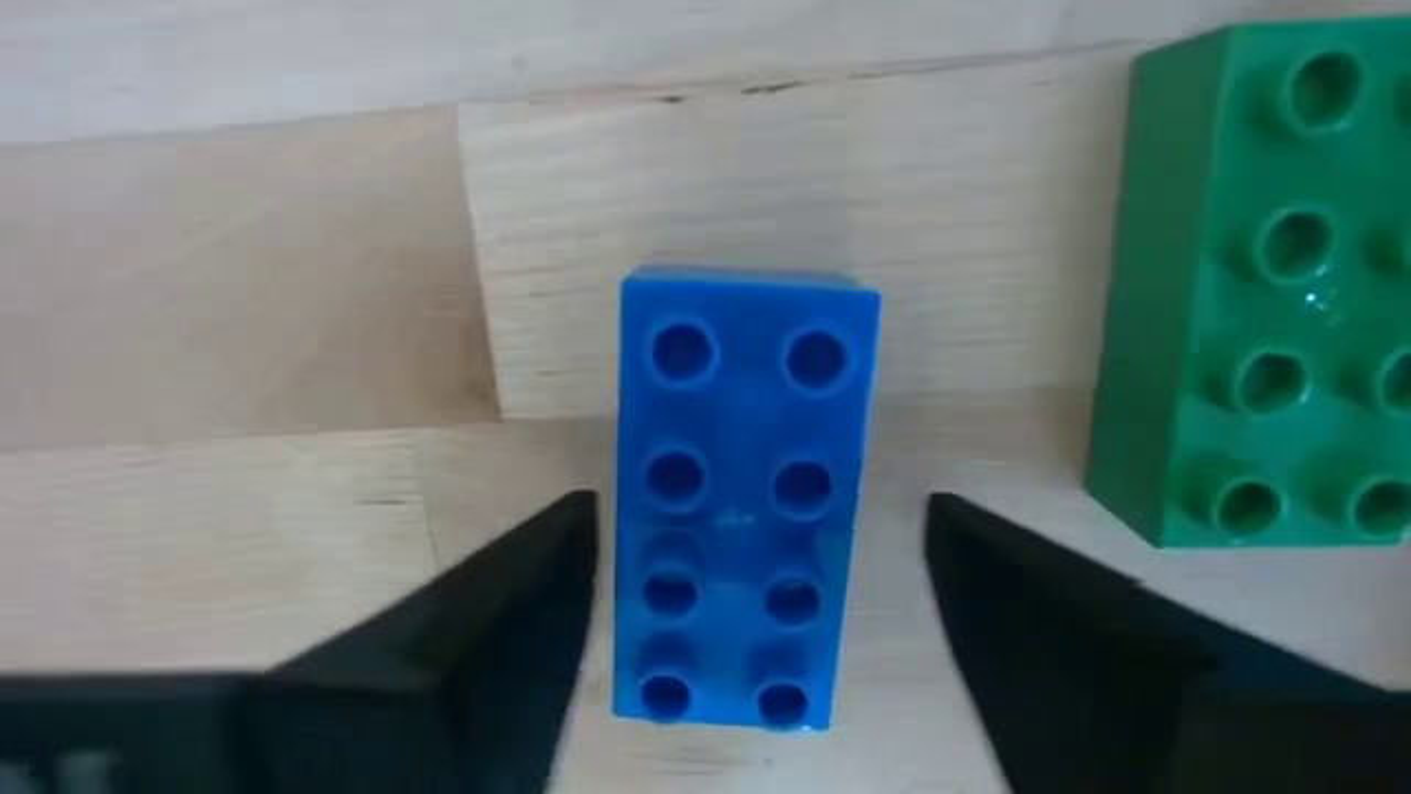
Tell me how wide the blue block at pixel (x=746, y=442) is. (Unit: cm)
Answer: 3.0 cm.
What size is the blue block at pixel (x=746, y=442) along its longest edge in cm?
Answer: 6.0 cm.
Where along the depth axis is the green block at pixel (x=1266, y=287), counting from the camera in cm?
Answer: 8.3 cm.
